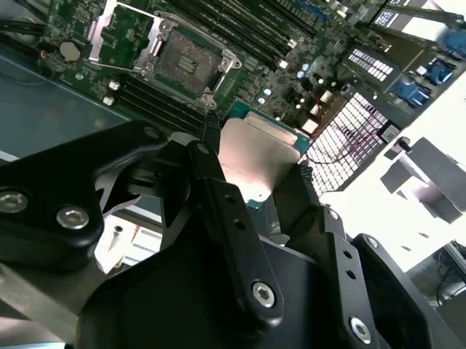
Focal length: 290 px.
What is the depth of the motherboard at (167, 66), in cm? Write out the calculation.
Physical size ~ 32.3 cm
Edges: (49, 66), (341, 66)
Size in pixels = 341 - 49 = 292 px
Distance = focal length * physical size / size in pixels = 290 * 32.3 / 292 = 32.1 cm
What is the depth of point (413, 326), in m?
0.081
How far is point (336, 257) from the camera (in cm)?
8.8
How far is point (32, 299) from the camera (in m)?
0.058
